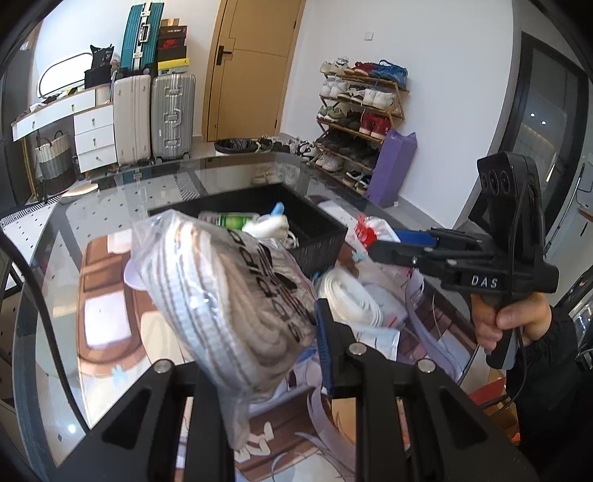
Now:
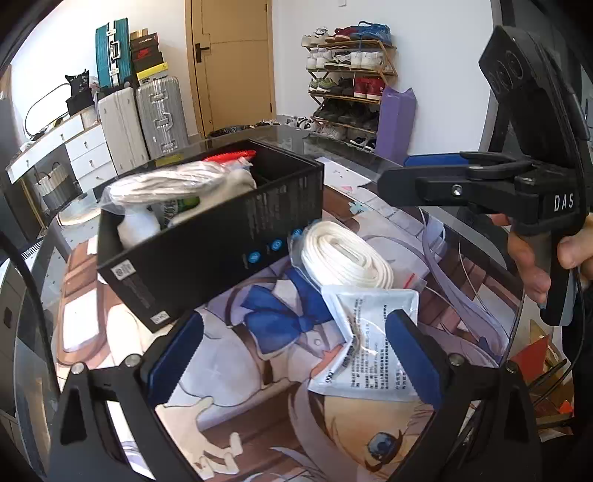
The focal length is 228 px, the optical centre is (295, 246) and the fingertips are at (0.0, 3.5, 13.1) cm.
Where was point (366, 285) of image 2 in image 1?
[363, 322]
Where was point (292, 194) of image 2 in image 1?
[322, 249]
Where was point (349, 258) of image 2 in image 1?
[353, 301]
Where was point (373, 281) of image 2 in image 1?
[368, 320]
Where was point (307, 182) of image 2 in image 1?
[334, 240]
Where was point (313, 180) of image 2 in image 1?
[338, 238]
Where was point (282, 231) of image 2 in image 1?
[307, 273]
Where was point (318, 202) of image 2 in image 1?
[336, 254]
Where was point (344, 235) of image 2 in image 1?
[350, 282]
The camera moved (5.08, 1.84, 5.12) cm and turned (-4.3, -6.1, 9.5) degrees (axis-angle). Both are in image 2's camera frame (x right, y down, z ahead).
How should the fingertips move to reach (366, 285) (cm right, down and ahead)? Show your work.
Match in image 1: (363, 322)
Lens distortion: too large to triangulate
Depth: about 15.7 cm
Right of the camera: about 5.1 cm
Down from the camera: about 2.8 cm
Offset = (right, down, depth) - fingertips = (5.1, 2.8, 15.7) - (0.0, 3.5, 13.1) = (5.1, -0.7, 2.6) cm
Between the fingers? no
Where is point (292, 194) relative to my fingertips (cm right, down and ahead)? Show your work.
Match in image 1: (322, 249)
Lens distortion: small
Corrected for the turn = (322, 249) rotated by (4.3, 6.1, -9.5) degrees = (346, 225)
Shift in x = 346 - 292 = 54 px
Pixels from centre = 346 - 295 = 51 px
Depth = (focal length * move right - pixels from centre * move ahead) / shift = (228 * 5.08 - 51 * 5.12) / 54 = (1158.24 - 261.12) / 54 = 897.12 / 54 = 16.6 cm
Right of the camera = (x - centre x) * depth / focal length = (292 - 295) * 16.6 / 228 = -0.2 cm
Down from the camera = (y - centre y) * depth / focal length = (194 - 246) * 16.6 / 228 = -3.8 cm
Offset = (right, down, depth) - fingertips = (-0.2, -3.8, 16.6) - (0.0, 3.5, 13.1) = (-0.2, -7.3, 3.5) cm
Between the fingers? no
